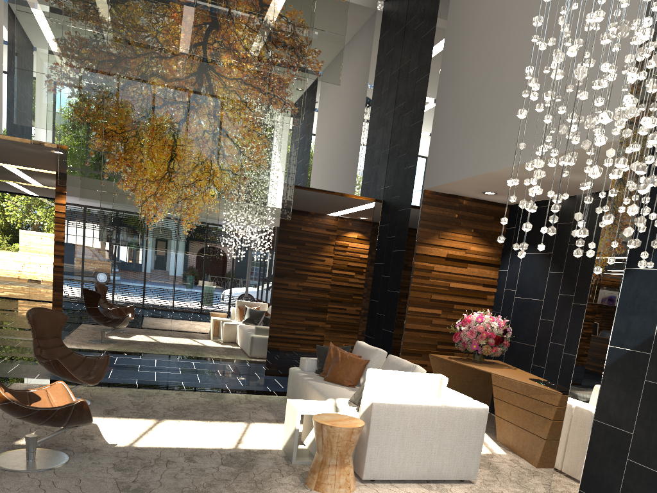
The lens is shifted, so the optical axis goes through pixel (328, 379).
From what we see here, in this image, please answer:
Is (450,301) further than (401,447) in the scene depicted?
Yes

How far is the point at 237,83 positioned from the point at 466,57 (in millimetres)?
2662

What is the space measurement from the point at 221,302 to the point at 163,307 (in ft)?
2.63

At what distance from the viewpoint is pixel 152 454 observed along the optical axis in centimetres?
441

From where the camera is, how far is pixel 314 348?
11.6 meters

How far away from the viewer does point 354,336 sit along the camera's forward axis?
1176cm

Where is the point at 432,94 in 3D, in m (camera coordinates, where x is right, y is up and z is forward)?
(1.31, 3.59, 6.98)

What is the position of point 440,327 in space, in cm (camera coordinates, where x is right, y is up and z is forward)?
(152, 70, 752)

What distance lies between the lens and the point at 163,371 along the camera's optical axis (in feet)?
25.4

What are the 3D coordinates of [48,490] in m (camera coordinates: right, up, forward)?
(-1.79, -0.71, 3.53)

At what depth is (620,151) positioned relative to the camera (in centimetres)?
405

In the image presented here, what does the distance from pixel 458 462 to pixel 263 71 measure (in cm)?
519

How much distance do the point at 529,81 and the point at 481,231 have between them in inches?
190

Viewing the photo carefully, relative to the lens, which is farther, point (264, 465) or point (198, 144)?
point (198, 144)

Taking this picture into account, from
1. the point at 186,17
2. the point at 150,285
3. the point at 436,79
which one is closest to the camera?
the point at 186,17

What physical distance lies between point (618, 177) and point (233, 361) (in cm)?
651

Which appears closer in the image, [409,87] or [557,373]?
[557,373]

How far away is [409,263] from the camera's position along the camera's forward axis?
7.34m

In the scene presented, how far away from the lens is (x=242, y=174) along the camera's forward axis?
6.81m

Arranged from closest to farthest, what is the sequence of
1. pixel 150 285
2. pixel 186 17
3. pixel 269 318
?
pixel 186 17 < pixel 150 285 < pixel 269 318

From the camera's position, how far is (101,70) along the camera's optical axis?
6.15m

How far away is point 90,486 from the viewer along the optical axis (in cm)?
367

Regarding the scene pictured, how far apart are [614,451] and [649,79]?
239 centimetres
